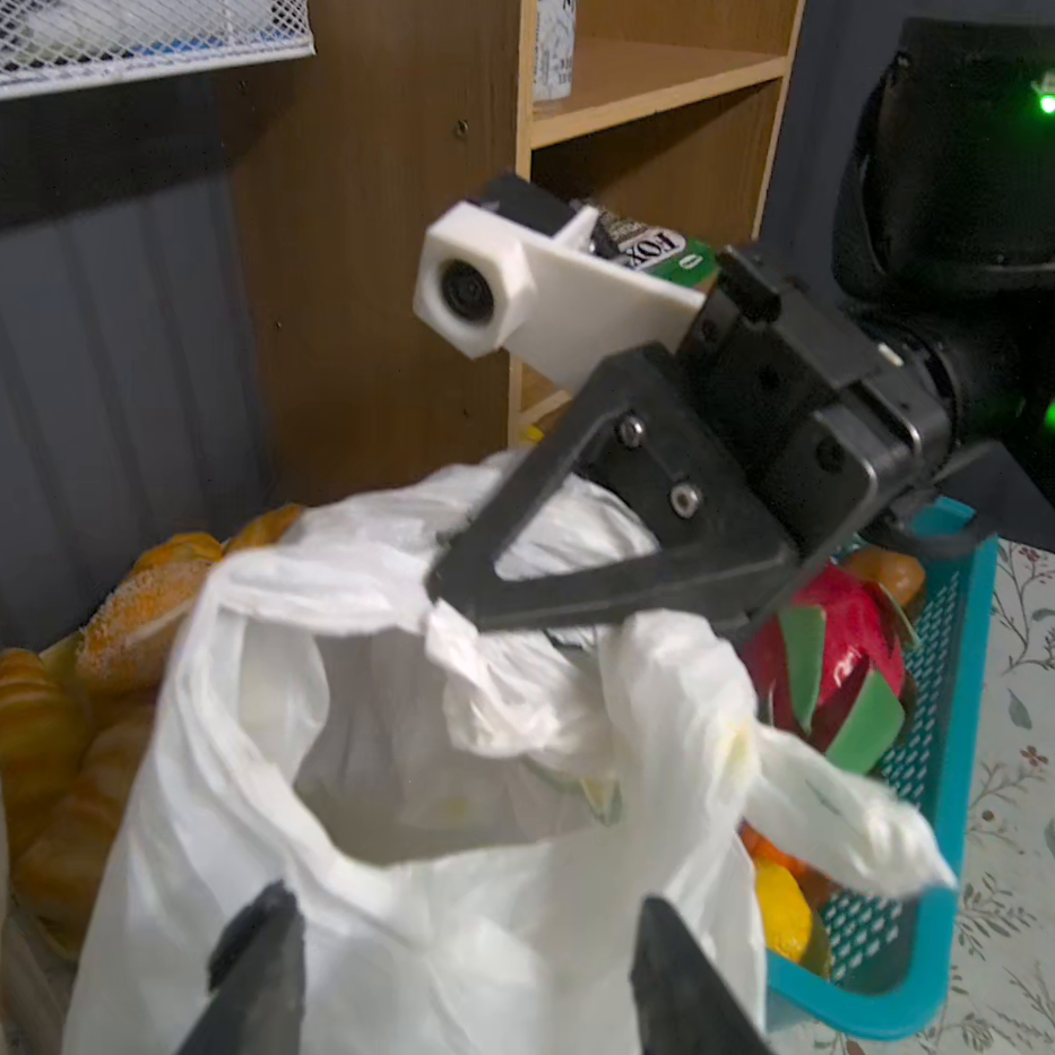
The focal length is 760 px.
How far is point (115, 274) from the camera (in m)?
0.491
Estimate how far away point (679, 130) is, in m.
0.615
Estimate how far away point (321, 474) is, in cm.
61.6
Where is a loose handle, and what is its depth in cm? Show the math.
Pixel: (846, 830)
Opposite edges: (820, 872), (870, 779)
Size in pixels = √((870 - 820)² + (872 - 779)²) = 106 px
True size ≈ 1.7 cm
Distance = focal length × true size / size in pixels = 760 × 1.7 / 106 = 12.2 cm
